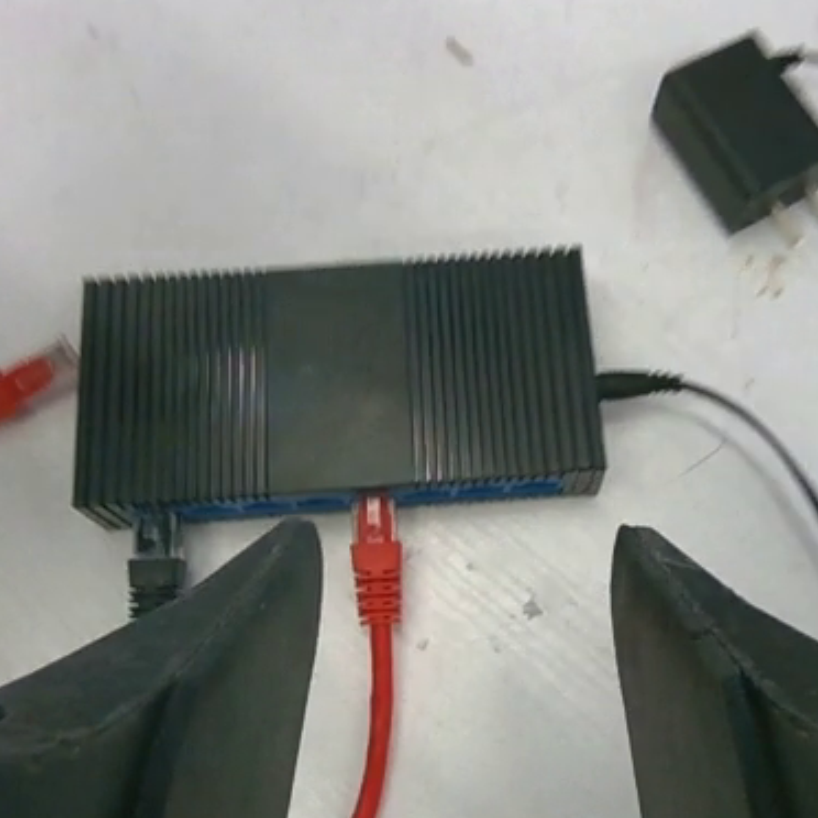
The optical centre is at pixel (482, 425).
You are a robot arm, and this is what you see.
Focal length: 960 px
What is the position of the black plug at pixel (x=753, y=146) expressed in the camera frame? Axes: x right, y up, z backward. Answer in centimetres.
(7.9, 8.2, -28.0)

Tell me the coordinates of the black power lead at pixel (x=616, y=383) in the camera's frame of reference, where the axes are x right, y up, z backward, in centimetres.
(3.7, 1.2, -26.8)

